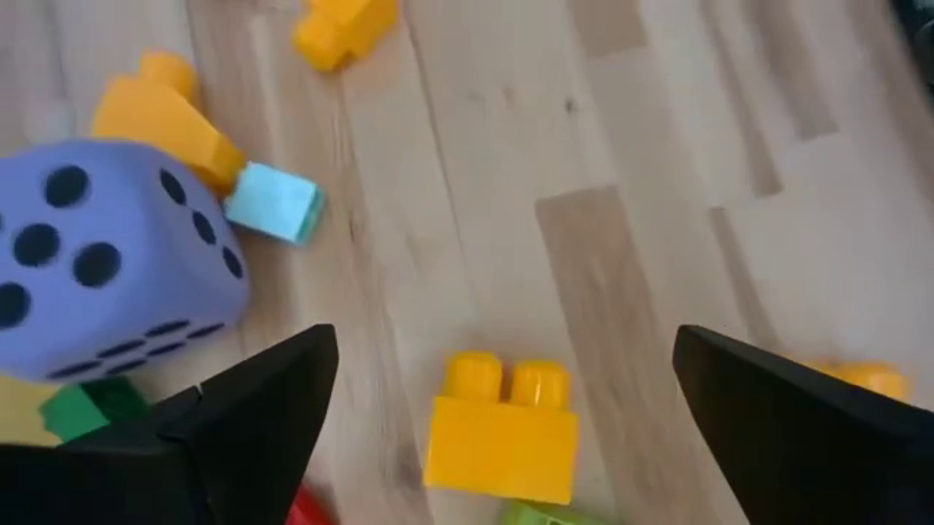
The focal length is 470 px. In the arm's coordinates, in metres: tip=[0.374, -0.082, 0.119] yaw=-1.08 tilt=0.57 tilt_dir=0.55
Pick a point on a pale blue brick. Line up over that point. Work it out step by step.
Pale blue brick: at (273, 203)
Where the gripper would land: (502, 361)
Error right in the image ≈ -0.114 m
Error up in the image ≈ 0.078 m
Image right, in the arm's axes = (cos(yaw), sin(yaw)) = (cos(-1.08), sin(-1.08)) = (0.471, -0.882)
Image up, in the arm's axes = (-sin(yaw), cos(yaw)) = (0.882, 0.471)
Move = error right × image right + error up × image up = -0.114 × (0.471, -0.882) + 0.078 × (0.882, 0.471) = (0.015, 0.137) m
Target = tip + move = (0.374, -0.082) + (0.015, 0.137) = (0.389, 0.055) m
Distance to move = √(0.015² + 0.137²) = 0.138 m
Lined up before moving (within 0.02 m)? 0.138 ≥ 0.02, so no
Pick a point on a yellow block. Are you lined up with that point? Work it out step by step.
Yellow block: at (502, 435)
Where the gripper would land: (502, 361)
Error right in the image ≈ -0.001 m
Error up in the image ≈ -0.031 m
Image right, in the arm's axes = (cos(yaw), sin(yaw)) = (cos(-1.08), sin(-1.08)) = (0.471, -0.882)
Image up, in the arm's axes = (-sin(yaw), cos(yaw)) = (0.882, 0.471)
Move = error right × image right + error up × image up = -0.001 × (0.471, -0.882) + (-0.031) × (0.882, 0.471) = (-0.028, -0.014) m
Target = tip + move = (0.374, -0.082) + (-0.028, -0.014) = (0.346, -0.096) m
Distance to move = √((-0.028)² + (-0.014)²) = 0.031 m
Lined up (within 0.02 m)? 0.031 ≥ 0.02, so no
